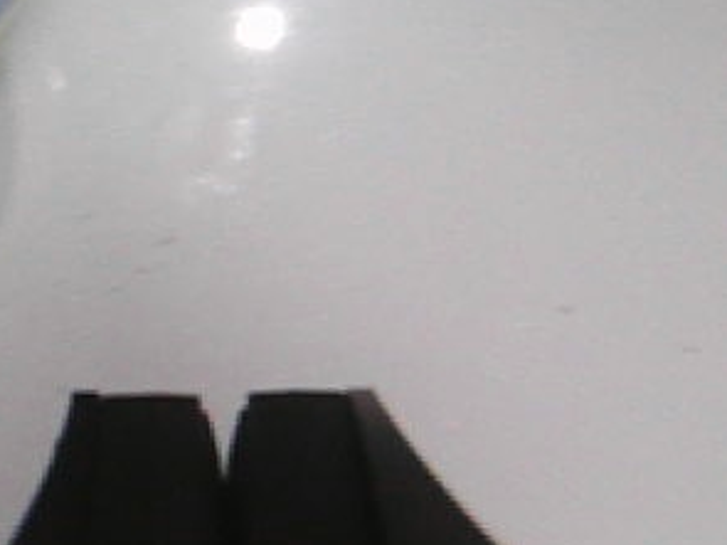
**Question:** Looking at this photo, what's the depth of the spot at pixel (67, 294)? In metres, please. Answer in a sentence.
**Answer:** The image puts the spot at pixel (67, 294) at a depth of 0.343 metres.

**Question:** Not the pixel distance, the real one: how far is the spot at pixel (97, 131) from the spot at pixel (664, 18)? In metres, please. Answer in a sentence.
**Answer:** From the spot at pixel (97, 131) to the spot at pixel (664, 18) it is 0.191 metres.

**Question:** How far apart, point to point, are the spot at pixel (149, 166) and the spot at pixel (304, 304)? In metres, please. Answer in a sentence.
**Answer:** Going straight from the spot at pixel (149, 166) to the spot at pixel (304, 304) covers 0.063 metres.

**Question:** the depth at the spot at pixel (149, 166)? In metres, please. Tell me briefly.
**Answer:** The depth of the spot at pixel (149, 166) is 0.362 metres.

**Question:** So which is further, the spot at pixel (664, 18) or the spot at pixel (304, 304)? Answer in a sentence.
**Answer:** Measured from the camera, the farther of the spot at pixel (664, 18) and the spot at pixel (304, 304) is the spot at pixel (664, 18).

